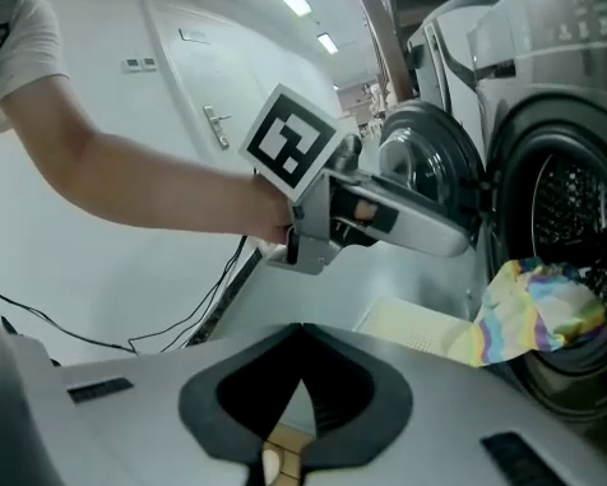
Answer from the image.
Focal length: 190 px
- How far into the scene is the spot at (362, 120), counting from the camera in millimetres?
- Roughly 4413 millimeters from the viewpoint.
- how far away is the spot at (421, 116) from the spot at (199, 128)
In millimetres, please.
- ~1230 millimeters
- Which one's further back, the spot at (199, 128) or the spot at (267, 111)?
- The spot at (199, 128) is further away.
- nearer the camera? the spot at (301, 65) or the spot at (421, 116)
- The spot at (421, 116) is closest.
